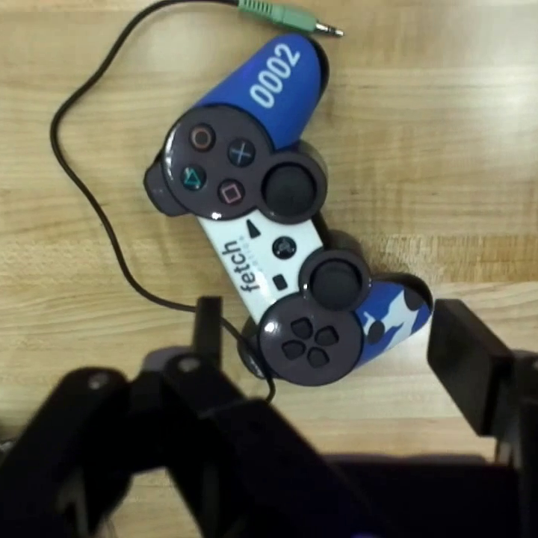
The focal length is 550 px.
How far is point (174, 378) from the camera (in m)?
0.115
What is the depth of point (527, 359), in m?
0.127
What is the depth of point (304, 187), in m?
0.222
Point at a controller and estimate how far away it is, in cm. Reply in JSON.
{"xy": [235, 172], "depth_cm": 22.5}
